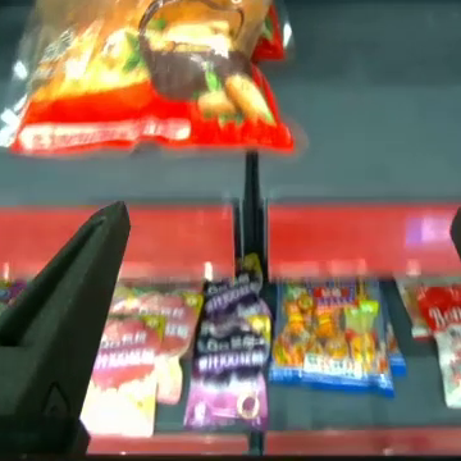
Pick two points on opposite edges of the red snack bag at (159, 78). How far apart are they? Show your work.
Physical size ≈ 15.2 cm
Opposite edges: (13, 78), (263, 78)
Size in pixels = 263 − 13 = 250 px
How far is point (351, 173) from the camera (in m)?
0.224
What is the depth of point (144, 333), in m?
0.542
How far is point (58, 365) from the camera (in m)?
0.082
